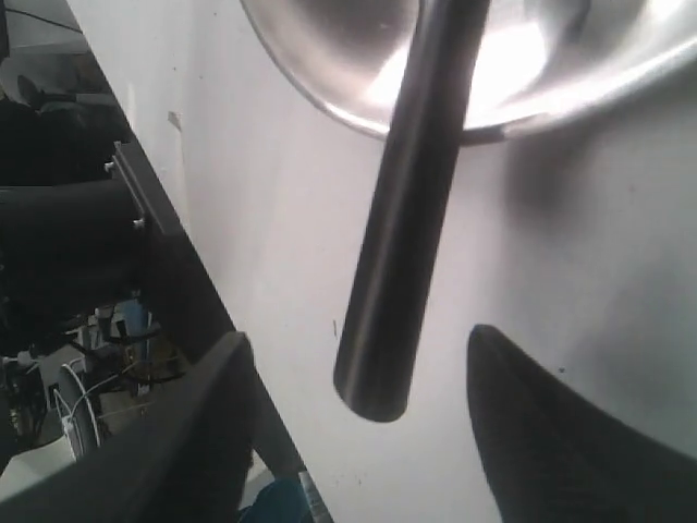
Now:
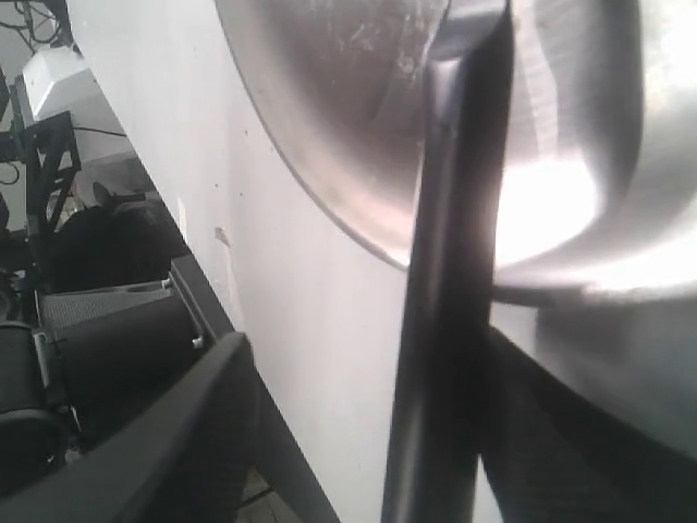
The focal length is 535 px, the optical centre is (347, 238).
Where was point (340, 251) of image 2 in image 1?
[292, 125]
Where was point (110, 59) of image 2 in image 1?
out of view
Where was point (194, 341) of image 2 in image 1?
[135, 222]
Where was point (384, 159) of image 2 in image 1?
[344, 30]
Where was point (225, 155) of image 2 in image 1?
[188, 35]
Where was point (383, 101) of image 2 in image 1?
out of view
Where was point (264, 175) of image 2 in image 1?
[225, 55]
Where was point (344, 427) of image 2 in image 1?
[275, 291]
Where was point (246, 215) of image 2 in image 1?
[203, 96]
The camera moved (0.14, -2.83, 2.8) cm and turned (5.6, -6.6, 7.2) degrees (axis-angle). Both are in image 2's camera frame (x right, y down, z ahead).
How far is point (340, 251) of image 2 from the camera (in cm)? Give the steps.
In image 1: (292, 125)
Lens distortion: small
With the camera's turn undone = (292, 125) rotated by (-5.6, 6.6, -7.2) degrees = (344, 183)
Parallax in y = 183 - 251 = -68 px
Pixels from centre = 183 - 238 = -55 px
Depth = (focal length · move down - pixels from centre · move ahead) / parallax = (535 · (-2.83) - (-55) · 2.8) / (-68) = (-1514.05 - (-154)) / (-68) = -1360.05 / (-68) = 20.0 cm
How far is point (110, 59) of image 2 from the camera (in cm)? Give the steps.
In image 1: out of view, so can't triangulate
Estimated depth ≈ 57.0 cm
